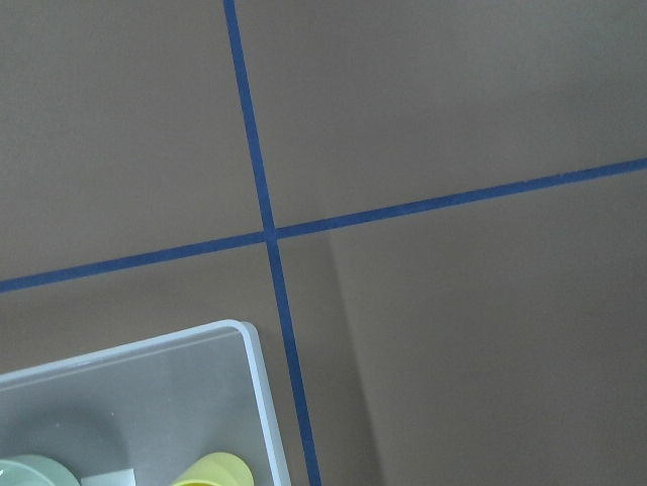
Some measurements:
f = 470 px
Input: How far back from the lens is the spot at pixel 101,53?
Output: 420 mm.
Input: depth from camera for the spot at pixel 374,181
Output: 417 mm.
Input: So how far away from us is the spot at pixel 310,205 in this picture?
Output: 414 mm.
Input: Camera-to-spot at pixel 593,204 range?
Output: 419 mm.
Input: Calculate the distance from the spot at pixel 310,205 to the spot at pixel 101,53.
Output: 232 mm.
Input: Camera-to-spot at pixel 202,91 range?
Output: 419 mm.
